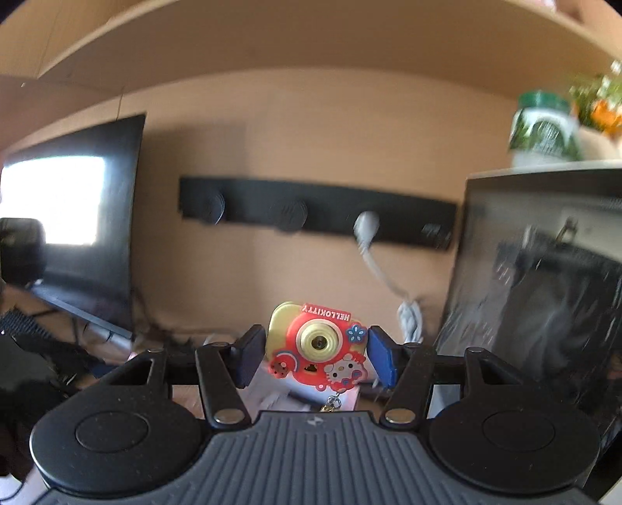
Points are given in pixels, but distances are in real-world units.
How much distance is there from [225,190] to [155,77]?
0.311 m

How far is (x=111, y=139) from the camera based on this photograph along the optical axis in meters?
0.419

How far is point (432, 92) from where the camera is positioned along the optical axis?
39.8cm

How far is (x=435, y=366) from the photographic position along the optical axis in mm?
81

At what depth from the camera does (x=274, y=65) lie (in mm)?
423

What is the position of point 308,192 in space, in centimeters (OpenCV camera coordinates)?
(-1.1, -11.3, 46.1)

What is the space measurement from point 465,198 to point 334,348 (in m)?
0.359

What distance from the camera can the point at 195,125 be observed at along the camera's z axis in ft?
1.609

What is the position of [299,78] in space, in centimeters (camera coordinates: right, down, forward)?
(-2.8, -32.5, 43.5)

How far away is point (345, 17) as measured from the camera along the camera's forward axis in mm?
276

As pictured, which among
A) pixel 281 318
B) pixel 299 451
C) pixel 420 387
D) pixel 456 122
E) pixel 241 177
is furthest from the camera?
pixel 241 177

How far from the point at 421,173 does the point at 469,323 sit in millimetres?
248

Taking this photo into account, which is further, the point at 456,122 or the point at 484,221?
the point at 456,122

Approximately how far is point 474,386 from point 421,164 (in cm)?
43.2

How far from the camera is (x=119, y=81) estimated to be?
16.69 inches

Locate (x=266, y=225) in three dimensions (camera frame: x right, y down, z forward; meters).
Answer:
(-0.083, -0.062, 0.486)

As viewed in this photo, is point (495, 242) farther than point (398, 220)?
No

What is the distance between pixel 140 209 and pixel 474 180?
639 millimetres

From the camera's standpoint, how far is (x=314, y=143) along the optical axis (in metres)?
0.455

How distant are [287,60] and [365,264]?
1.246 ft

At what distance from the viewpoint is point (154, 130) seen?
20.01 inches

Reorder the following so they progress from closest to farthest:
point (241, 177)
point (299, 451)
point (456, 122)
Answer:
1. point (299, 451)
2. point (456, 122)
3. point (241, 177)

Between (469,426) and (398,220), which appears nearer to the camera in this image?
(469,426)
